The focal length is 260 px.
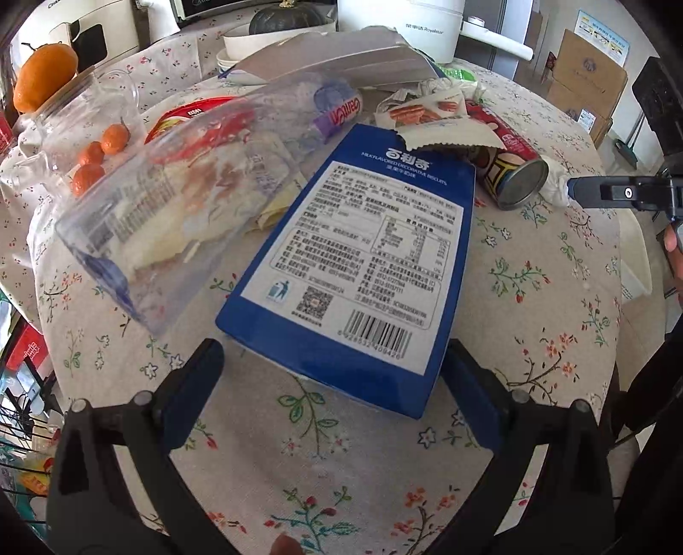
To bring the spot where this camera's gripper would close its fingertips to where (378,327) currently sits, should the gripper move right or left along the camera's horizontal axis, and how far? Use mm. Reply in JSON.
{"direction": "right", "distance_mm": 18}

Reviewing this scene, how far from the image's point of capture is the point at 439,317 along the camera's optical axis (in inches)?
3.87

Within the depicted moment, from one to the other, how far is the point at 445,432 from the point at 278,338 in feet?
0.287

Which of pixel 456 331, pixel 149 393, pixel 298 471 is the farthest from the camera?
pixel 456 331

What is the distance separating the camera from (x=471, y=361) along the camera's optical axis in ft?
0.283

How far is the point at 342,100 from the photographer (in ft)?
0.524

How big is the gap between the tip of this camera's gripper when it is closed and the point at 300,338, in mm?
37

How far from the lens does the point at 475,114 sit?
14.7 centimetres

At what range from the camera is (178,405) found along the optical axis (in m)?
0.067

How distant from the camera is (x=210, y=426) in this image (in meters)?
0.097

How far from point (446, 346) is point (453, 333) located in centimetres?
3.1

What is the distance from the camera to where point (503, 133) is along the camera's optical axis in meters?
0.133

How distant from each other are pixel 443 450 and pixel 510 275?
108 millimetres

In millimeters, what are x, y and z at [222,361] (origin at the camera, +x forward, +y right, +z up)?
(105, -48, -41)

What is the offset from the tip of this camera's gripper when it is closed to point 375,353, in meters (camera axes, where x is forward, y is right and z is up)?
(-0.038, 0.017, 0.004)

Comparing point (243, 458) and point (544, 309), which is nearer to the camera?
point (243, 458)

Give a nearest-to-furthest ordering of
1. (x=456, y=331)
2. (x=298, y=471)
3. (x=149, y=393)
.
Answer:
(x=149, y=393) < (x=298, y=471) < (x=456, y=331)

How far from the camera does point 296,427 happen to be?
0.099 metres

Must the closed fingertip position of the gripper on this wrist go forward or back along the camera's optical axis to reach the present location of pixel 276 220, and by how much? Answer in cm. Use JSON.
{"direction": "forward", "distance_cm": 2.1}

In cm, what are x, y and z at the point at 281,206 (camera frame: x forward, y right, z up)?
(14.5, -2.8, 3.6)

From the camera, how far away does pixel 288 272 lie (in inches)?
4.29

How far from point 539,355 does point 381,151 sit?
0.154 meters

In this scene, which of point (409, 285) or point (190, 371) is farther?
point (409, 285)

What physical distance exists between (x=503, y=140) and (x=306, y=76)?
0.471ft

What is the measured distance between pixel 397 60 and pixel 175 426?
22.8cm

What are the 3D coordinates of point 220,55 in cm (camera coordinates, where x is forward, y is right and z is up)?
(23.8, -14.6, 28.2)

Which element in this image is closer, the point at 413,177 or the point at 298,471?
the point at 298,471
